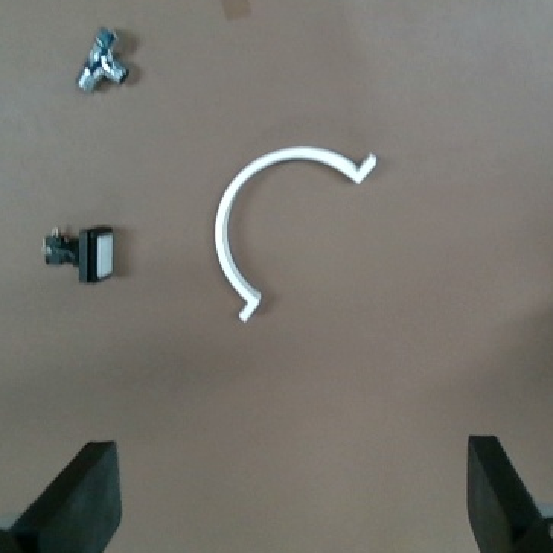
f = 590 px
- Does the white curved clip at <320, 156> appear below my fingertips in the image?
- no
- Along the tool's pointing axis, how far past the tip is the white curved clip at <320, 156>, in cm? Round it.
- 40 cm
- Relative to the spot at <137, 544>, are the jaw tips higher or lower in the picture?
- higher
